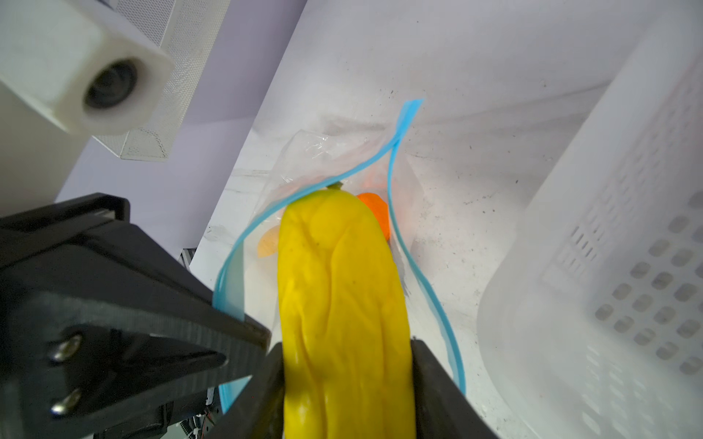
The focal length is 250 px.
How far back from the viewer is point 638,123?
0.10m

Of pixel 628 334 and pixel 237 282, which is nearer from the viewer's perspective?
pixel 237 282

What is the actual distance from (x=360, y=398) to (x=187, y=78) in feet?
1.35

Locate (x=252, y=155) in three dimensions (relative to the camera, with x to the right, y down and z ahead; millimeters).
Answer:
(-187, -104, 485)

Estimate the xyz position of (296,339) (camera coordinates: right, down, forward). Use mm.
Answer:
(-15, 36, 74)

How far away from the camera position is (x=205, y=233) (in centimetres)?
55.0

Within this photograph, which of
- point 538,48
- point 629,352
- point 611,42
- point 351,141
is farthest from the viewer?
point 351,141

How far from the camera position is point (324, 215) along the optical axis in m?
0.09

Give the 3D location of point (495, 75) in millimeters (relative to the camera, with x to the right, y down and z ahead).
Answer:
(139, -120, 231)

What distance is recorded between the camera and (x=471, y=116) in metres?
0.24

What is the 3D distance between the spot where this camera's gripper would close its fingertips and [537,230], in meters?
0.10

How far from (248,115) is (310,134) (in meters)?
0.24

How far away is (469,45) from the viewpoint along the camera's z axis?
0.826 feet

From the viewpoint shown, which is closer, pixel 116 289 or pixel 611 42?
pixel 116 289

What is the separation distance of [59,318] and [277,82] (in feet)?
1.59

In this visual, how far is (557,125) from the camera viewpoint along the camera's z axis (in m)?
0.19

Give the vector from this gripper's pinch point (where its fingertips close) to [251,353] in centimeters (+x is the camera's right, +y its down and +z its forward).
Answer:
(-3.8, 0.3, 0.6)

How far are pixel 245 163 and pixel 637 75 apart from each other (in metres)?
0.52

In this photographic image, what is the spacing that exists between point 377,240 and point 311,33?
46.6cm

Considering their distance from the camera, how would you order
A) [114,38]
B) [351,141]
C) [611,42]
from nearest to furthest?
[114,38] → [611,42] → [351,141]

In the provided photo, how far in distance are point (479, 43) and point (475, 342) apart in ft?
0.87

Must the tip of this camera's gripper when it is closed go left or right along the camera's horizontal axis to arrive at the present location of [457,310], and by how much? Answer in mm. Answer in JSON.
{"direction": "right", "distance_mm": 97}

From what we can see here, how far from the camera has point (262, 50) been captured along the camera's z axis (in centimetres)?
49.1

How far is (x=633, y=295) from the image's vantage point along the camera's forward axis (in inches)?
6.12

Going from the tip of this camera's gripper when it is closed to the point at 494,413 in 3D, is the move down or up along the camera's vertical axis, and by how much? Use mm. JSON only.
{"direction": "down", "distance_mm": 93}

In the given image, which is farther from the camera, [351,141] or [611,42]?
[351,141]

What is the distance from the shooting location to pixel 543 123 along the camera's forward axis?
200 mm
